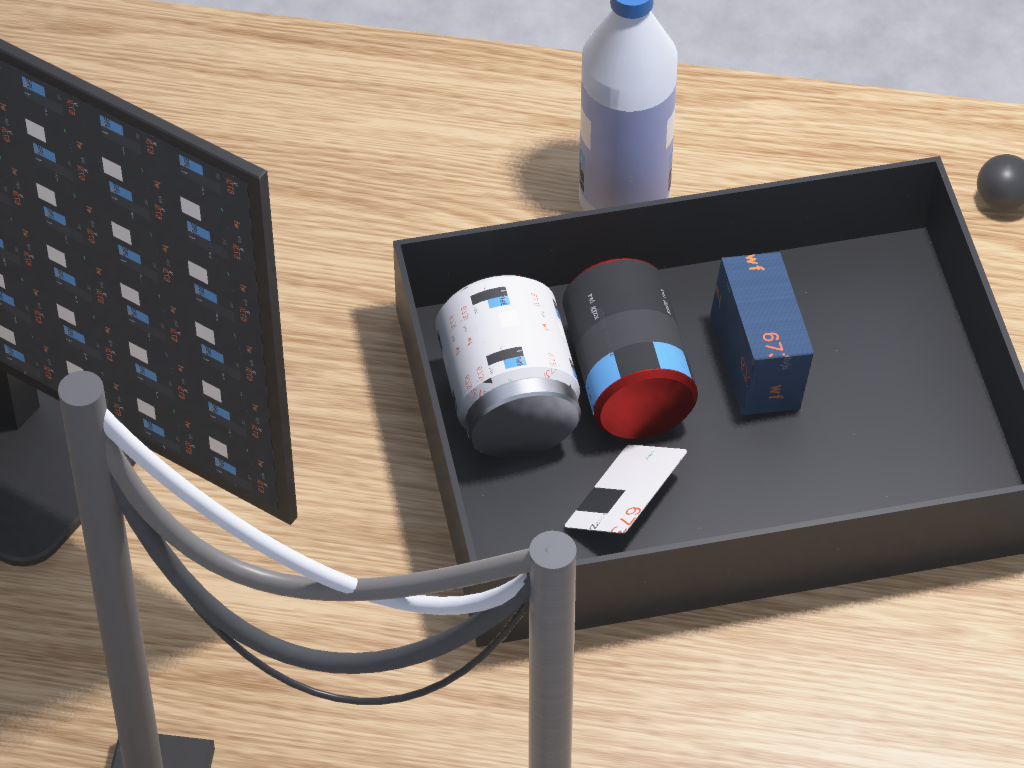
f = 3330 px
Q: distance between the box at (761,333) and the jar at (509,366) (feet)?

0.6 ft

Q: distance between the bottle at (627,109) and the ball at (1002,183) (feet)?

1.0 ft

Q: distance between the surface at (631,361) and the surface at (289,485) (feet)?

0.9 ft

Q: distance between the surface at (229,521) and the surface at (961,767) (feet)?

1.9 ft

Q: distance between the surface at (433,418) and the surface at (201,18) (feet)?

1.6 ft

